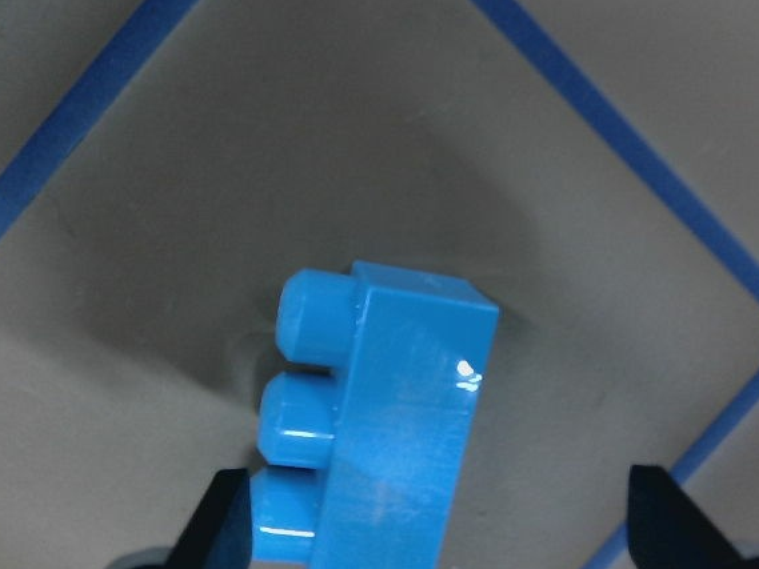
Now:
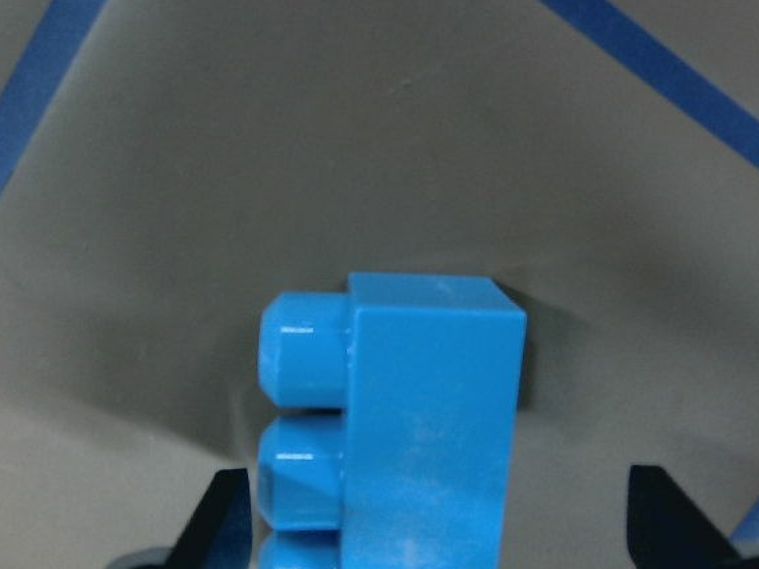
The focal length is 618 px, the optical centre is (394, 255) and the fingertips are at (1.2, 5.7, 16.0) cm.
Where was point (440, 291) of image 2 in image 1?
[429, 284]
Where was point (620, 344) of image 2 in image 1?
[560, 346]
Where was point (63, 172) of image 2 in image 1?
[128, 143]
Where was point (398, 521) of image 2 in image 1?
[375, 466]
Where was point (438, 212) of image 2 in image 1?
[431, 221]
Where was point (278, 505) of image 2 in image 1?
[277, 443]
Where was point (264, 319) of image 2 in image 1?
[286, 288]
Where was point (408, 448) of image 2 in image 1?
[392, 406]
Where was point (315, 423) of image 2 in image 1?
[315, 379]
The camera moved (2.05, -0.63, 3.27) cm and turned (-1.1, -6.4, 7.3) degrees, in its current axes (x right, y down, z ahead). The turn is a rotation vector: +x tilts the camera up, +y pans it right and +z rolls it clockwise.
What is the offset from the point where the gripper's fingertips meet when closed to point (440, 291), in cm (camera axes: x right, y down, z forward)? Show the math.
Match in image 1: (429, 284)
Lens distortion: small
Without the rotation = (429, 284) rotated by (1.1, 6.4, -7.3) degrees = (501, 263)
Shift in x = 501 - 440 = 61 px
Pixels from centre = 501 - 394 = 107 px
Depth = (focal length * move right - pixels from centre * move ahead) / shift = (618 * 2.05 - 107 * 3.27) / 61 = (1266.9 - 349.89) / 61 = 917.01 / 61 = 15.0 cm
Right of the camera = (x - centre x) * depth / focal length = (440 - 394) * 15.0 / 618 = 1.1 cm
Down from the camera = (y - centre y) * depth / focal length = (291 - 255) * 15.0 / 618 = 0.9 cm
Offset = (right, down, depth) - fingertips = (1.1, 0.9, 15.0) - (1.2, 5.7, 16.0) = (-0.1, -4.8, -1.0) cm
Between the fingers? no
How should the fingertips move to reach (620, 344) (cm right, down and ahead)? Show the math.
Match in image 1: (560, 346)
Lens distortion: small
Without the rotation = (560, 346) rotated by (1.1, 6.4, -7.3) degrees = (646, 310)
Shift in y = 310 - 344 = -34 px
Pixels from centre = 310 - 255 = 55 px
Depth = (focal length * move down - pixels from centre * move ahead) / shift = (618 * (-0.63) - 55 * 3.27) / (-34) = (-389.34 - 179.85) / (-34) = -569.19 / (-34) = 16.7 cm
Right of the camera = (x - centre x) * depth / focal length = (620 - 394) * 16.7 / 618 = 6.1 cm
Down from the camera = (y - centre y) * depth / focal length = (344 - 255) * 16.7 / 618 = 2.4 cm
Offset = (right, down, depth) - fingertips = (6.1, 2.4, 16.7) - (1.2, 5.7, 16.0) = (4.9, -3.3, 0.7) cm
Between the fingers? no
